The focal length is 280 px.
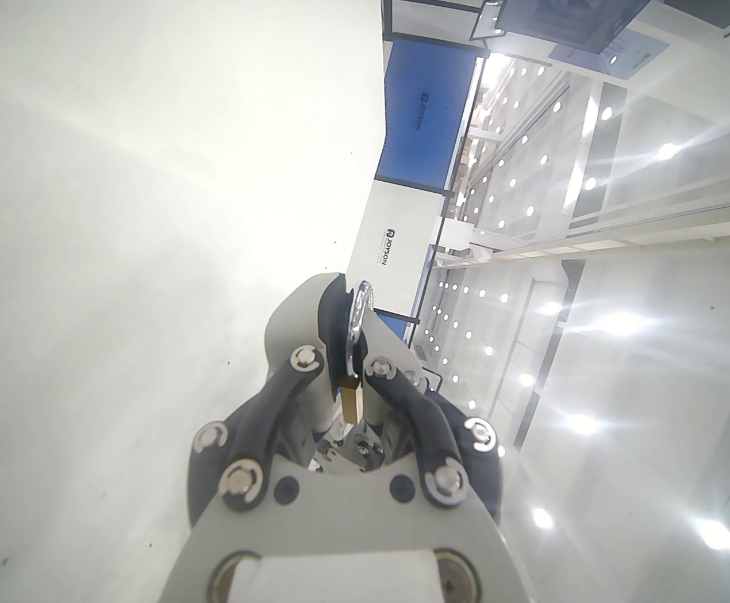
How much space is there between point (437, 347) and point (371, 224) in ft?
17.023

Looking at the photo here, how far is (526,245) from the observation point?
5084mm

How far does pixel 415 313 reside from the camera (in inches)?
122.54

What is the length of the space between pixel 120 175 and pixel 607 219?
4.778 meters

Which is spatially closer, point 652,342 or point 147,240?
point 147,240

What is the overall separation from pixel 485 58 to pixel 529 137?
9.951 ft

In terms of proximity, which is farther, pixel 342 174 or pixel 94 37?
pixel 342 174

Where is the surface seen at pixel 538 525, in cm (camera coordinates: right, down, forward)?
(234.2, 300.3, 355.1)

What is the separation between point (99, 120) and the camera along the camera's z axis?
73mm

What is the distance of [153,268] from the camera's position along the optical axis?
0.357 ft

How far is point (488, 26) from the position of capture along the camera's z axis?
2.037 m

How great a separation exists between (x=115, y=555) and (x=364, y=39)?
466 millimetres

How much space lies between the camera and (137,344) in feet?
0.360

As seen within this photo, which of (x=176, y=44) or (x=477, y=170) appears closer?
(x=176, y=44)

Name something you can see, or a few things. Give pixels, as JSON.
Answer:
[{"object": "silver shackle", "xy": [360, 304]}]

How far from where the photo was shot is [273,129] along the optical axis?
16.9 centimetres

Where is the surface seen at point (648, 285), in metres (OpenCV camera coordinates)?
(3.095, -0.177, 2.908)

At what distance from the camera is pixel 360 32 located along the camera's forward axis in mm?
267
